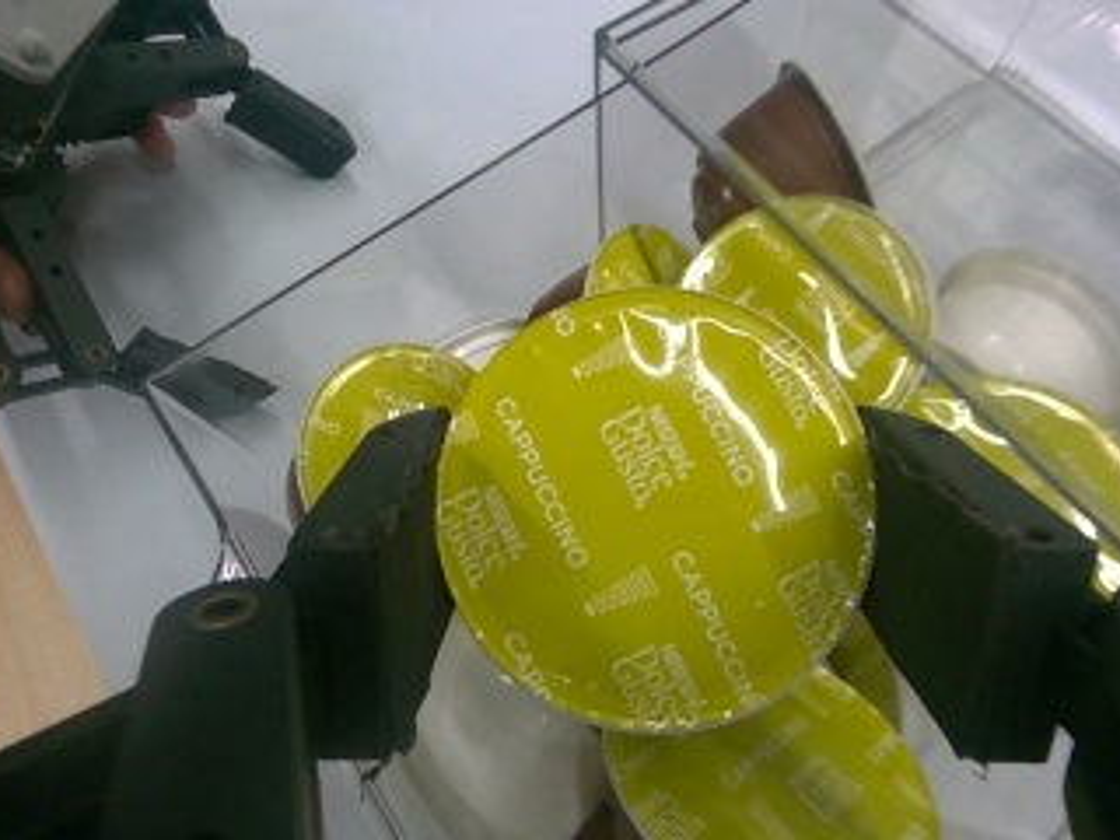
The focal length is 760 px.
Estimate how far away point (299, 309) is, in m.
0.258
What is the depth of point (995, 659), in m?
0.070
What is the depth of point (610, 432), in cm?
8.8
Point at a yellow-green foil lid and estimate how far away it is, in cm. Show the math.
Pixel: (652, 505)
Edge pixels: (656, 288), (656, 729)
Apparent span = 729 - 288 = 441 px
Physical span ≈ 5.0 cm
Distance from the camera = focal length · physical span / apparent span = 760 · 5.0 / 441 = 8.6 cm
